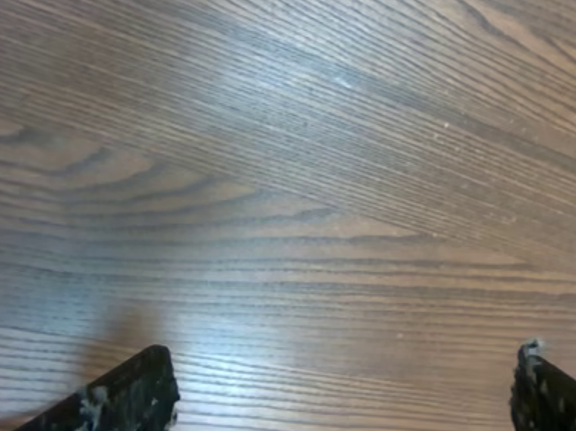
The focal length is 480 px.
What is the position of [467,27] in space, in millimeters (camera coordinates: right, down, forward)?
(121, -127, 307)

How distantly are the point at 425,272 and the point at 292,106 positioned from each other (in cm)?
15.8

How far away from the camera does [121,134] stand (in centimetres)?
29.1

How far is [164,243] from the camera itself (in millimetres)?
312

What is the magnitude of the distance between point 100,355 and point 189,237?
9.6cm

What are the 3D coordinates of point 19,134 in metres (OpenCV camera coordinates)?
(-0.146, -0.045, 0.283)

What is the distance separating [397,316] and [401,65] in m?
0.184

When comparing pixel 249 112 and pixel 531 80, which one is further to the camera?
pixel 531 80

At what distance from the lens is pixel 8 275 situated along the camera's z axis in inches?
11.90

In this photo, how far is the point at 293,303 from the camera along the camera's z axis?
0.340 m

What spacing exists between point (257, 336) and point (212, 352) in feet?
0.103

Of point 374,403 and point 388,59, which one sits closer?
point 388,59

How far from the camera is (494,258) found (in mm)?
360

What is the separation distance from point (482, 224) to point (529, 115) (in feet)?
0.290

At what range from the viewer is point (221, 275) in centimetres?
32.5

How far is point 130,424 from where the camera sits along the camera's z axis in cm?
8.3

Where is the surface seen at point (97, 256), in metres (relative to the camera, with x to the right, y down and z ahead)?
(-0.114, 0.025, 0.308)

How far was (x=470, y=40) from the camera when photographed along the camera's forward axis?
310 mm

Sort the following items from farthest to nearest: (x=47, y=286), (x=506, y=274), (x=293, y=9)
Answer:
(x=506, y=274), (x=47, y=286), (x=293, y=9)

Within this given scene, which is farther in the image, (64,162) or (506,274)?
(506,274)

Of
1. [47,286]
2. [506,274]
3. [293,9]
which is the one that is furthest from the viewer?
[506,274]

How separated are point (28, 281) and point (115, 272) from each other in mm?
48

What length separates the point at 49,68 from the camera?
0.276 m
